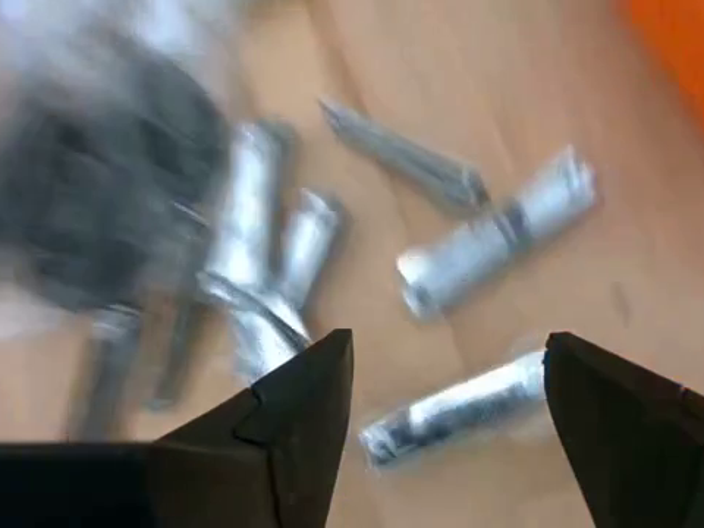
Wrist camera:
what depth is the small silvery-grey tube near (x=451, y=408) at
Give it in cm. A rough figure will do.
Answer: Approx. 16 cm.
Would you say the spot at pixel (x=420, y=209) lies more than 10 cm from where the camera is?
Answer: Yes.
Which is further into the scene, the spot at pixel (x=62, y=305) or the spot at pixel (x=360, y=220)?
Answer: The spot at pixel (x=62, y=305).
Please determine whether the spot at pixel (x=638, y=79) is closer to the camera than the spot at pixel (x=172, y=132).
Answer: Yes.
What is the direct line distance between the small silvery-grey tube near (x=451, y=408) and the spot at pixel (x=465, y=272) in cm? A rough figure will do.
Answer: Approx. 5 cm.
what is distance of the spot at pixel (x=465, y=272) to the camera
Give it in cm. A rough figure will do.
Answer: Approx. 17 cm.
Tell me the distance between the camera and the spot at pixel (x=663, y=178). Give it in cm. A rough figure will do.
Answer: Approx. 16 cm.
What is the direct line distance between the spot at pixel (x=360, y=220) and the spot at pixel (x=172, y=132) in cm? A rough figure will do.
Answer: Approx. 10 cm.
